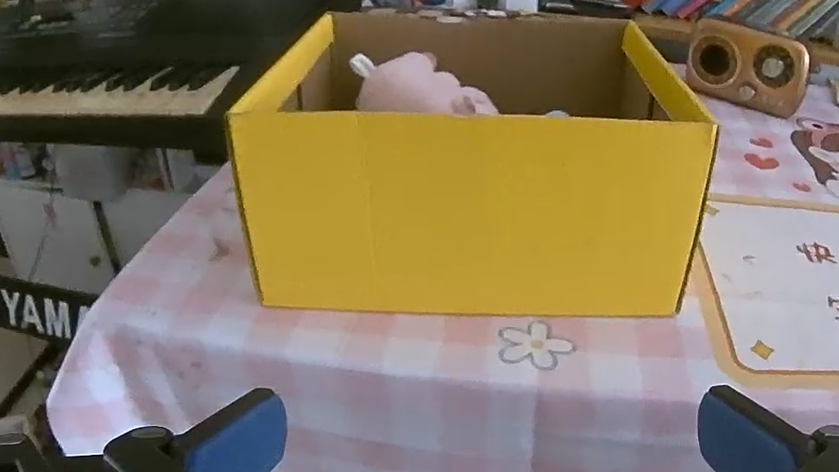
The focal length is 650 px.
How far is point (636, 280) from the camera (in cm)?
33.6
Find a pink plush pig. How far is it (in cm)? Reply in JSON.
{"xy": [407, 84], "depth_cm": 43.4}
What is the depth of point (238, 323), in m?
0.333
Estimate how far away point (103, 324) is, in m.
0.330
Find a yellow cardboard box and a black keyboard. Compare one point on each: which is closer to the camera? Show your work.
Yellow cardboard box: pixel (523, 212), depth ≈ 31.2 cm
Black keyboard: pixel (129, 68), depth ≈ 67.1 cm
Compare the depths: 31.2 < 67.1
Closer: yellow cardboard box
